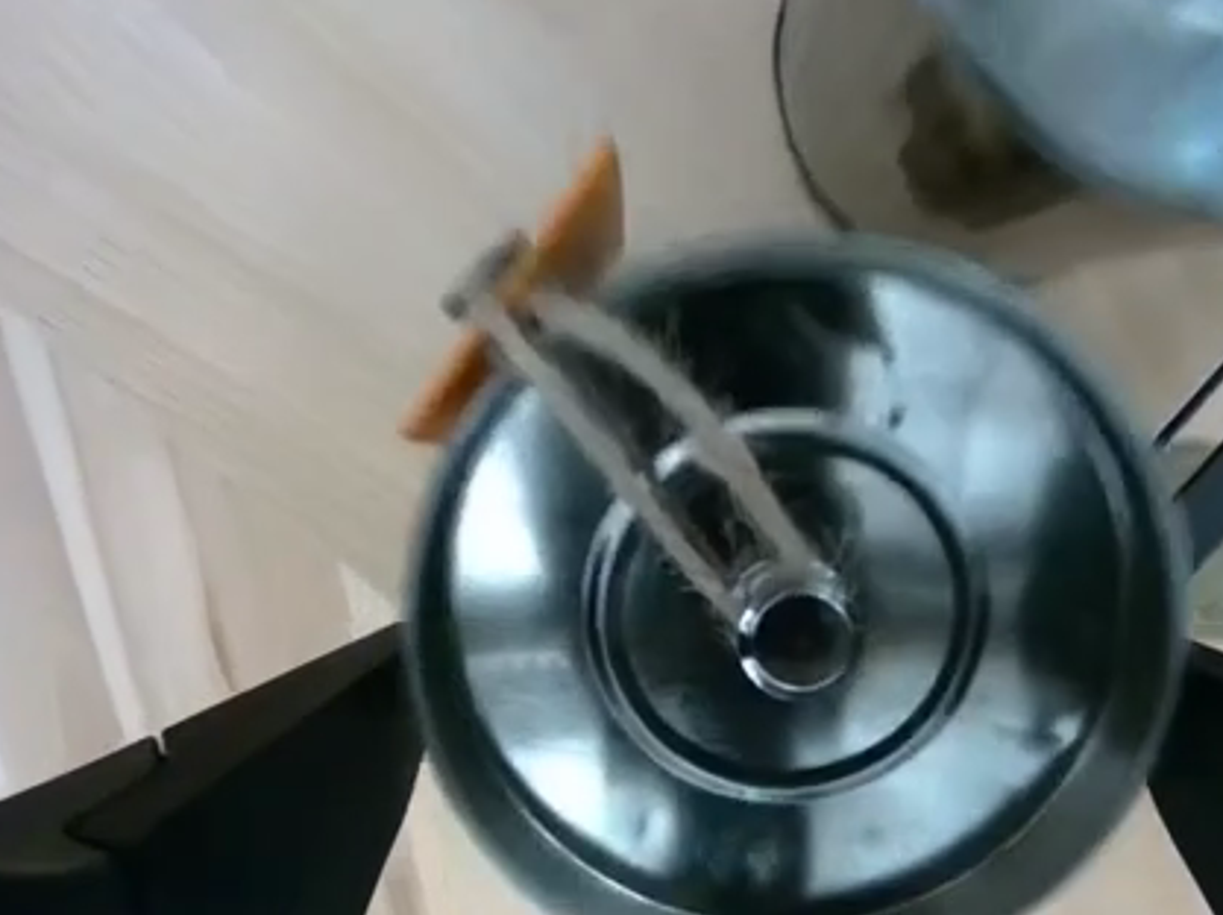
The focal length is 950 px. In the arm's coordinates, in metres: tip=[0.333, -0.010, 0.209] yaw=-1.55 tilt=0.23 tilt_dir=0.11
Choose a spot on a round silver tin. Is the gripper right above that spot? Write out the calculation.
Round silver tin: pixel (799, 626)
Where the gripper would land: (774, 668)
Error right in the picture ~ 0.000 m
Error up in the picture ~ 0.012 m
Picture right, in the arm's axes = (cos(yaw), sin(yaw)) = (cos(-1.55), sin(-1.55)) = (0.021, -1.000)
Picture up, in the arm's axes = (-sin(yaw), cos(yaw)) = (1.000, 0.021)
Move = error right * picture right + error up * picture up = 0.000 * (0.021, -1.000) + 0.012 * (1.000, 0.021) = (0.012, 0.000) m
Target = tip + move = (0.333, -0.010) + (0.012, 0.000) = (0.345, -0.010) m
Distance to move = sqrt(0.012**2 + 0.000**2) = 0.012 m
Lined up (within 0.02 m)? 0.012 < 0.02, so yes
